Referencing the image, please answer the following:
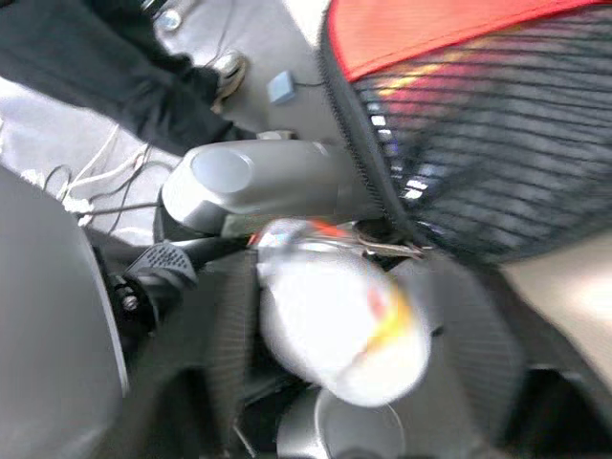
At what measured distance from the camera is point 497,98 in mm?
127

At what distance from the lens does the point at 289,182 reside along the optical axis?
14.87 inches

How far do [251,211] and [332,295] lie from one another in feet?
0.880

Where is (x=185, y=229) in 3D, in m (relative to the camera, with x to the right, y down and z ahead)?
(-0.105, -0.003, 0.339)

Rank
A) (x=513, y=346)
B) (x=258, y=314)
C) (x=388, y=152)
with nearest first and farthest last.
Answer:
(x=513, y=346)
(x=258, y=314)
(x=388, y=152)

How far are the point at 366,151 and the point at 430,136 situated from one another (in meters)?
0.025

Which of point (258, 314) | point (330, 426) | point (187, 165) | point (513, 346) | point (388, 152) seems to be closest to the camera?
point (513, 346)

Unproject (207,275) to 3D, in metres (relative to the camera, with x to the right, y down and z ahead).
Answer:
(-0.022, 0.010, 0.087)

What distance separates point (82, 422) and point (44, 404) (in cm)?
1.0

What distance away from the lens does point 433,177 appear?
13.3 centimetres

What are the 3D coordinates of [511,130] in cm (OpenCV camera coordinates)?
(6.9, -3.4, 12.4)

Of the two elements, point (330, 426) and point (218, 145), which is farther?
point (218, 145)

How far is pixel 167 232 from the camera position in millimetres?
345

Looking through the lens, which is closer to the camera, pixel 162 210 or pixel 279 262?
pixel 279 262

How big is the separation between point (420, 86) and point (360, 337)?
97 mm

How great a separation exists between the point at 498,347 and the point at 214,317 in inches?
2.15

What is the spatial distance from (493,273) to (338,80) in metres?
0.109

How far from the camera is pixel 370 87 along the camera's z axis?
146 mm

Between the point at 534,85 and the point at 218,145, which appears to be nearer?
the point at 534,85

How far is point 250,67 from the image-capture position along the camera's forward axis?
4.194ft

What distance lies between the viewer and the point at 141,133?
0.884 metres

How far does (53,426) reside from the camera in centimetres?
9.1

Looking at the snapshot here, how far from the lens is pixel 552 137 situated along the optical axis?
11.9cm
